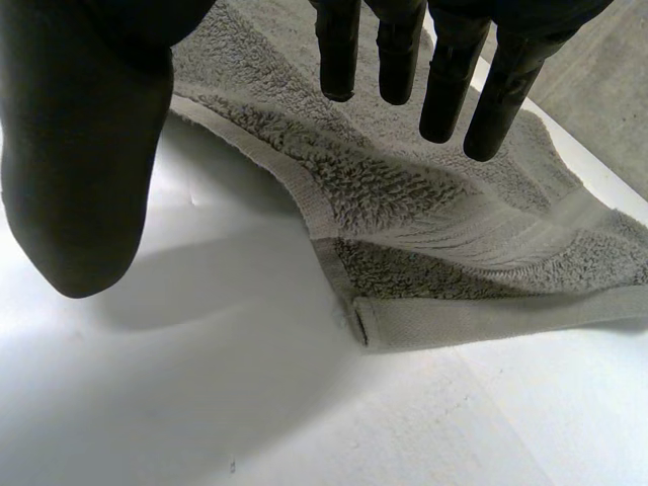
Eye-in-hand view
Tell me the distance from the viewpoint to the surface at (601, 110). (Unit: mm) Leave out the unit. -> 558
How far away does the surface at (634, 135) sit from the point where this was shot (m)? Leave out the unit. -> 0.535
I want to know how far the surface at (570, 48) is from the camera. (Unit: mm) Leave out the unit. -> 575
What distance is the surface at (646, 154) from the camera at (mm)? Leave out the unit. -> 528
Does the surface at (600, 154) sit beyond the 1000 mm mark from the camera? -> No.
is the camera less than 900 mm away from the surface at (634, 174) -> Yes.
